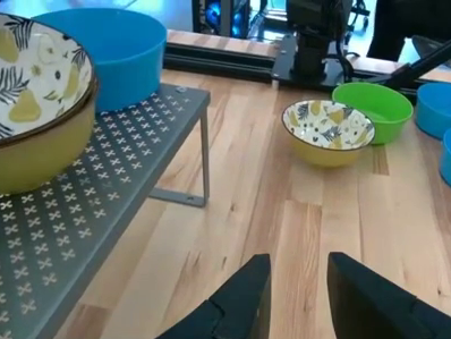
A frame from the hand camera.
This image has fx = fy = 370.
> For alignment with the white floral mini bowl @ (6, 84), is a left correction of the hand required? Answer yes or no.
Yes.
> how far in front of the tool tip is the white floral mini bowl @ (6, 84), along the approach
About 163 millimetres.
